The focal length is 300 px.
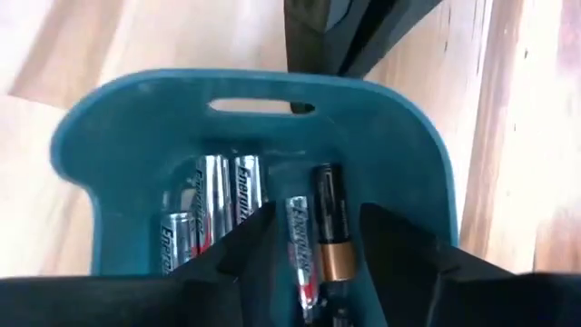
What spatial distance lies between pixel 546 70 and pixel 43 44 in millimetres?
249

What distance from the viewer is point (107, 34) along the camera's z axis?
0.128 meters

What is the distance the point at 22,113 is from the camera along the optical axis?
0.390 feet

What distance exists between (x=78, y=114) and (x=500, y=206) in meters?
0.180

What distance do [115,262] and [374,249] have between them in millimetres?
82

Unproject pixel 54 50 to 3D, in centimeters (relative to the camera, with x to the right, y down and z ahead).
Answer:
(-10.1, -4.8, 12.4)

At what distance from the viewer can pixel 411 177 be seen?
0.089 metres

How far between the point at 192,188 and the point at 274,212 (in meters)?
0.044

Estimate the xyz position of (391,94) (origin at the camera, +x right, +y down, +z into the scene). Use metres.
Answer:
(0.027, -0.019, 0.079)

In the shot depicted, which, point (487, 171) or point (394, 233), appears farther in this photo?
point (487, 171)

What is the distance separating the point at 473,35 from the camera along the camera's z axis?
0.158 meters

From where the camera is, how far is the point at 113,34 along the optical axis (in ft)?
0.420

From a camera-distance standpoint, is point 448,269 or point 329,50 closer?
point 448,269

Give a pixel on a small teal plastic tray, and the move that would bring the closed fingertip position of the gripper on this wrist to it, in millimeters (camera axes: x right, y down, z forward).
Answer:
[101,128], offset (-62, -28, -30)

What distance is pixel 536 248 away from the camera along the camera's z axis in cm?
15.0

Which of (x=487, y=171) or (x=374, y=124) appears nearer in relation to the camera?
(x=374, y=124)

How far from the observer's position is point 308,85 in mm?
80

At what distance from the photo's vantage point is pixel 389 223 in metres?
0.085
